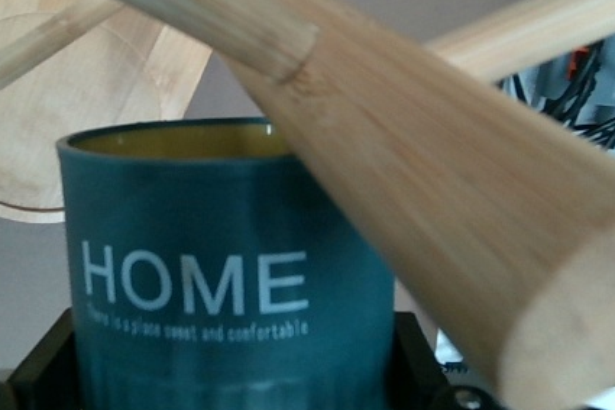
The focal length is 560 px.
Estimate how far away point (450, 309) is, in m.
0.052
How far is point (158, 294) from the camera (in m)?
0.100
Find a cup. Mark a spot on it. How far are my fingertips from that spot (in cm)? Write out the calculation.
Where the fingertips would meet: pixel (240, 349), depth ≈ 16.4 cm
Cup: pixel (200, 219), depth ≈ 9.6 cm
Forward = object depth − fingertip depth = 9.6 − 16.4 = -6.8 cm
Right of the fingertips ≈ -0.2 cm
Down from the fingertips ≈ -4.8 cm
Straight-line distance = √(forward² + right² + down²) = √((-6.8)² + (-0.2)² + (-4.8)²) = 8.3 cm
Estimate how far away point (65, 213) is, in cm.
11.5
